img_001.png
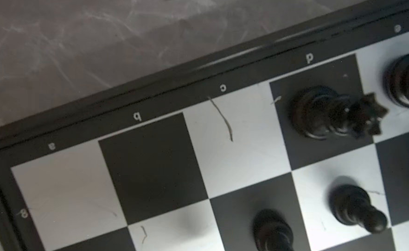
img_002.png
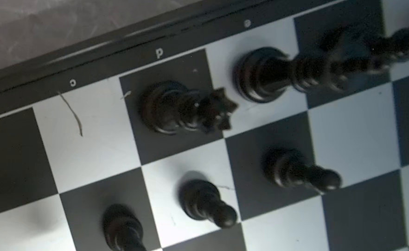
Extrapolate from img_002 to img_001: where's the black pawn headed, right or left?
right
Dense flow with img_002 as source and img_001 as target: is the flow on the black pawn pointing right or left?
right
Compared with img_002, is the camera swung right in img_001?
no
